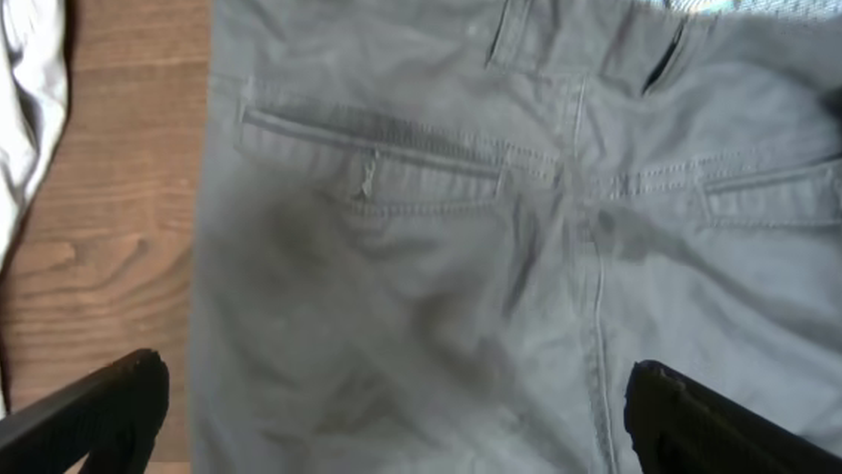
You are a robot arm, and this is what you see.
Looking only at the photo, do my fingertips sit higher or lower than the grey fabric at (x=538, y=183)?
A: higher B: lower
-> B
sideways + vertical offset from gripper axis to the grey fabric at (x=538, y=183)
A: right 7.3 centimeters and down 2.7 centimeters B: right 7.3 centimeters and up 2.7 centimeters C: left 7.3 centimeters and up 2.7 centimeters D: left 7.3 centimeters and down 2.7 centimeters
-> A
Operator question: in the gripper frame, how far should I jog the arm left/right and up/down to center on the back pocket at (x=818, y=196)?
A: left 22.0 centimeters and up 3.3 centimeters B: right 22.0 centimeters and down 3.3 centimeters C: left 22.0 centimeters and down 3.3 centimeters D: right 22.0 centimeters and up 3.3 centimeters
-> B
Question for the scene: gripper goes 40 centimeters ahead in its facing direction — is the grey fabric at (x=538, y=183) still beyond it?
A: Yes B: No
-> B
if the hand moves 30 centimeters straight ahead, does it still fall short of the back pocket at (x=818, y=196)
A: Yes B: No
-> B
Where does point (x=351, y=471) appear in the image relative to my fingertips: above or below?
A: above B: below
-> B
